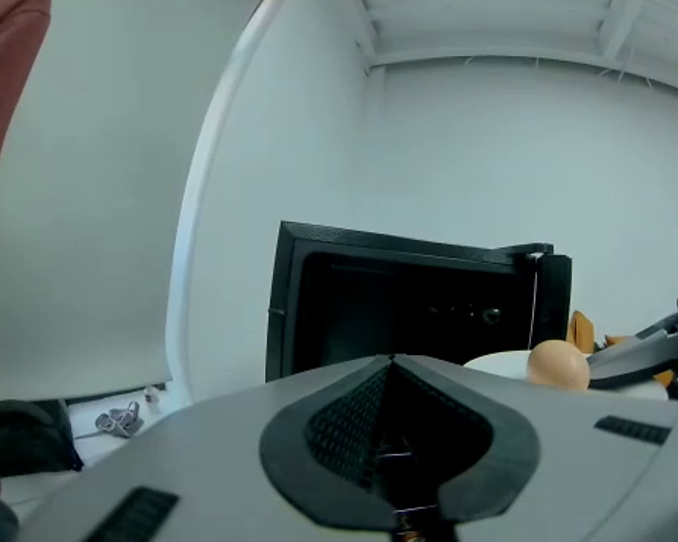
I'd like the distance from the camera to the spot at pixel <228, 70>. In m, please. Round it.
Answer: 0.75
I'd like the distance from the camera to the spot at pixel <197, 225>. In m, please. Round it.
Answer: 0.73
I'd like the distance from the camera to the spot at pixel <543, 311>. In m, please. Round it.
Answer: 0.23
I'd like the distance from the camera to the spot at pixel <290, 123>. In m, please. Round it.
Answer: 0.98
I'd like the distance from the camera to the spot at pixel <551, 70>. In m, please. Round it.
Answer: 0.90
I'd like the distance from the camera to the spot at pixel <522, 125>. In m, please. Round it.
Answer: 1.06
